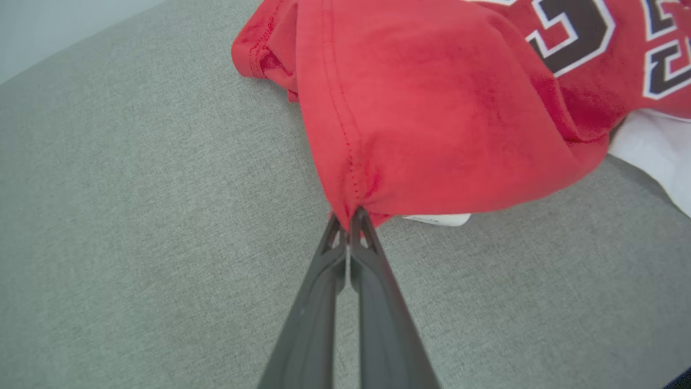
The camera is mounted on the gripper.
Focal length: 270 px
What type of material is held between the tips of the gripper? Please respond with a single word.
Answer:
Fabric
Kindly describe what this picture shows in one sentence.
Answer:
The picture shows a two-fingered gripper grasping the edge of a red garment with black-and-white markings, with some white material partly visible beneath it on a grey surface.
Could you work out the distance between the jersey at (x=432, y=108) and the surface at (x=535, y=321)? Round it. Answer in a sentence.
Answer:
The segment joining the jersey at (x=432, y=108) and the surface at (x=535, y=321) has a length of 14cm.
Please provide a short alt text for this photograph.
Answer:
A robotic gripper pinches a piece of red clothing above a grey surface.
